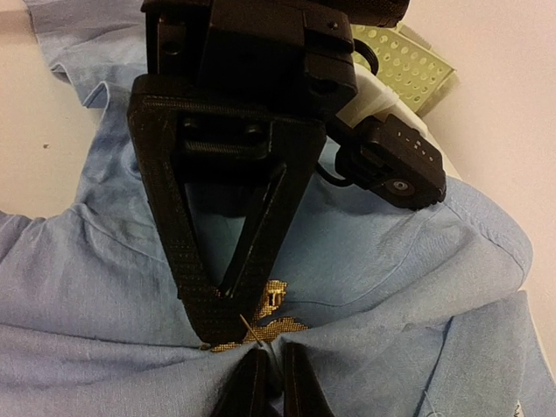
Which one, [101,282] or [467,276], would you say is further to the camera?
[467,276]

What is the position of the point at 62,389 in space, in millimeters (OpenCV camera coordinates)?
(-70, 59, 68)

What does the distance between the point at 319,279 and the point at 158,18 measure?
0.388 feet

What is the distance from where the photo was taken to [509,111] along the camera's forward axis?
254 mm

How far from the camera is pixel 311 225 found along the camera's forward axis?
149mm

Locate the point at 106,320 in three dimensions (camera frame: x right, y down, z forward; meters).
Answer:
(-0.060, 0.039, 0.088)

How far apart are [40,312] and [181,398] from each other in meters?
0.059

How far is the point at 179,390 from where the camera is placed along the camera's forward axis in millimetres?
77

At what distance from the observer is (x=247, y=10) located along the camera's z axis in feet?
0.226

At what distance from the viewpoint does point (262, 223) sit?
3.87 inches

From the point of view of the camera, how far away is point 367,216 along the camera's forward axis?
0.519ft

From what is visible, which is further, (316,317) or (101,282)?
(316,317)

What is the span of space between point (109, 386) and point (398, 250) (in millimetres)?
141

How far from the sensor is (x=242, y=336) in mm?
96

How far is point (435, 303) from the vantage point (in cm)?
12.7

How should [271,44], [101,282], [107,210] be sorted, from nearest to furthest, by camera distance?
[271,44] → [101,282] → [107,210]

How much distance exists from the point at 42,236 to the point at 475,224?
214 millimetres

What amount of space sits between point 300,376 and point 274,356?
1.7 centimetres

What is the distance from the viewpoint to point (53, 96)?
0.151 meters

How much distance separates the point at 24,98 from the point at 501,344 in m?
0.329

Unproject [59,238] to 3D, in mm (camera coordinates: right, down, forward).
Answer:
(-88, 12, 99)

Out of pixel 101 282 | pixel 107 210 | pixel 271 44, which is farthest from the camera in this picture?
pixel 107 210

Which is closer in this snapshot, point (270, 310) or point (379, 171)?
point (270, 310)
